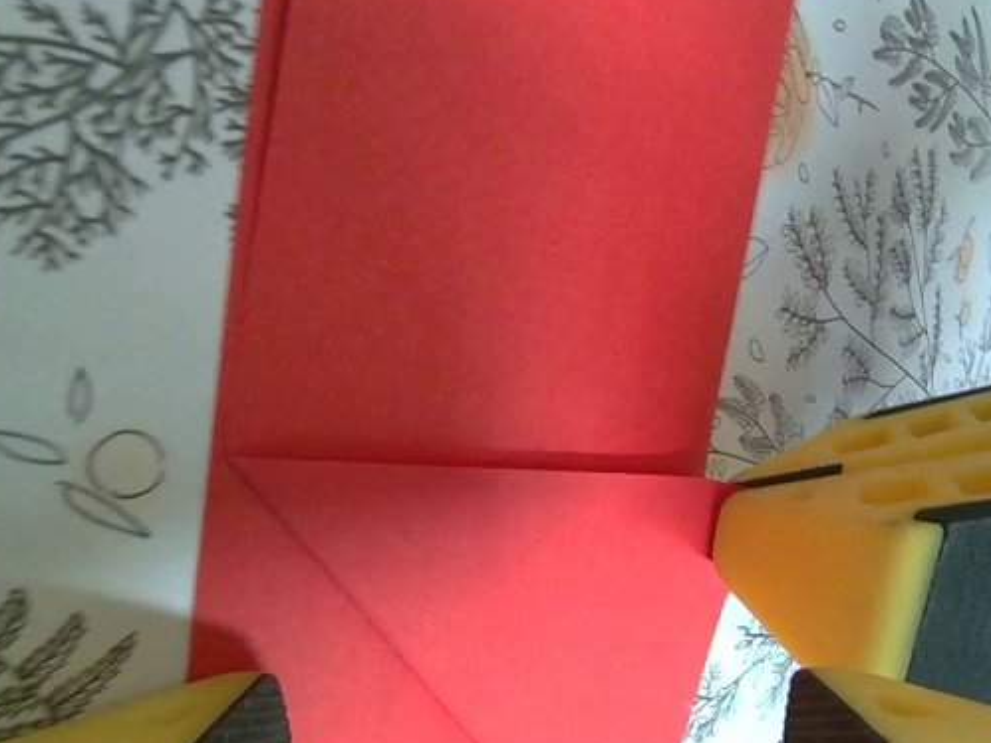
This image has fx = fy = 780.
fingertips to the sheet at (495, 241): 0.005 m left, 0.048 m up, 0.036 m forward.
